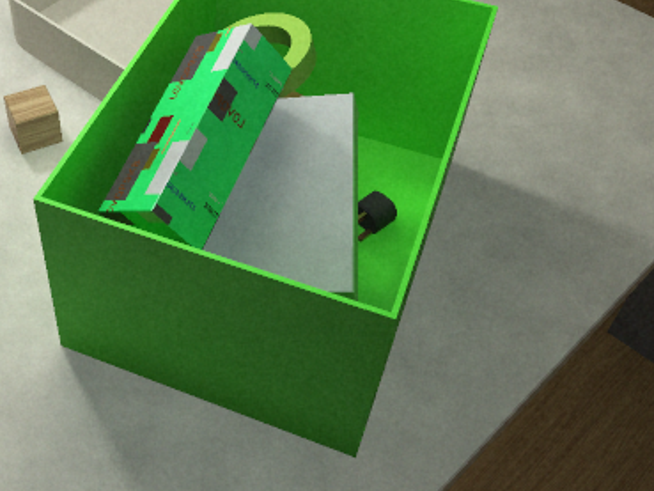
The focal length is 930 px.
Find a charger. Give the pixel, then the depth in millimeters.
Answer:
(374, 213), 1004 millimeters

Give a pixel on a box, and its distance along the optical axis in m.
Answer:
(199, 137), 0.765 m

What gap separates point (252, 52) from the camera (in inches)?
31.92

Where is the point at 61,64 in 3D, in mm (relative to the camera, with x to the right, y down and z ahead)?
(-332, -228, 1127)

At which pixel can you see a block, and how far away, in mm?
[32,119], 1018 mm

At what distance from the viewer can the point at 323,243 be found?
0.835 metres

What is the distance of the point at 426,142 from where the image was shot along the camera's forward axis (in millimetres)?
1099

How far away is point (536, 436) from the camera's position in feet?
6.478

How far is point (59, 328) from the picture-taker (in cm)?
87.2

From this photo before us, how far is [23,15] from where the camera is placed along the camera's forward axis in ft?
3.646

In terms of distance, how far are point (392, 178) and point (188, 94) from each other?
1.138 ft

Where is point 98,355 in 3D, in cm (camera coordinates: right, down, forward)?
(-22.0, 10.7, 88.6)

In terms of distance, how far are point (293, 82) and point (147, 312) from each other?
0.882 feet

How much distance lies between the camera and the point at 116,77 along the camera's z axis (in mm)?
1064

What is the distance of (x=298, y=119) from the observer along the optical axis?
2.884ft
